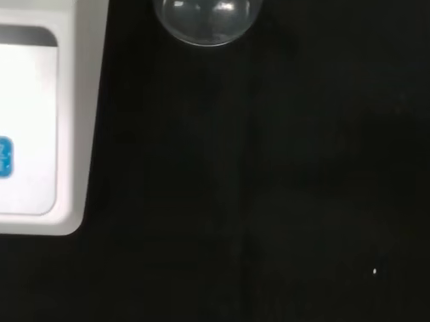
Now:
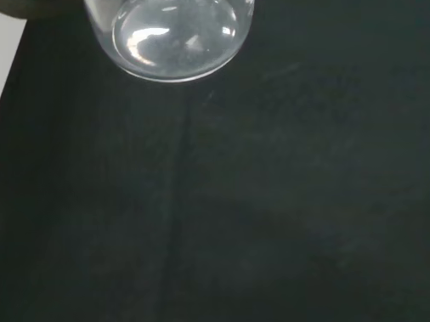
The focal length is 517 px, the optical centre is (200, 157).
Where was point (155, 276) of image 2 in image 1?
[239, 128]
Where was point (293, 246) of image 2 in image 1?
[352, 101]
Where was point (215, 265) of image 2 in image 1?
[287, 118]
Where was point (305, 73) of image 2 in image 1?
out of view
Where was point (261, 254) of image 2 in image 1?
[325, 108]
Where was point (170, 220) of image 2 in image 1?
[247, 83]
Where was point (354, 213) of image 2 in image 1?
[406, 71]
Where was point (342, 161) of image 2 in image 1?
[396, 25]
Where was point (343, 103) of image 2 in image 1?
out of view
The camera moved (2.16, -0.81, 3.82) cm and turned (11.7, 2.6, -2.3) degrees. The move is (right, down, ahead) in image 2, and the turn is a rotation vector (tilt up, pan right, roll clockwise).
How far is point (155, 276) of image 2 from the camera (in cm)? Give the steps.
Same point in image 1: (239, 128)
Lens distortion: small
Corrected for the turn = (239, 128) rotated by (-11.7, -2.6, 2.3) degrees = (215, 235)
Parallax in x = 215 − 155 = 60 px
Pixels from centre = 215 − 200 = 15 px
Depth = (focal length × move right − pixels from centre × move ahead) / parallax = (517 × 2.16 − 15 × 3.82) / 60 = (1116.72 − 57.3) / 60 = 1059.42 / 60 = 17.7 cm
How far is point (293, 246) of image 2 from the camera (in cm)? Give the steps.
Same point in image 1: (352, 101)
Lens distortion: small
Corrected for the turn = (352, 101) rotated by (-11.7, -2.6, 2.3) degrees = (327, 213)
Parallax in x = 327 − 293 = 34 px
Pixels from centre = 327 − 200 = 127 px
Depth = (focal length × move right − pixels from centre × move ahead) / parallax = (517 × 2.16 − 127 × 3.82) / 34 = (1116.72 − 485.14) / 34 = 631.58 / 34 = 18.6 cm
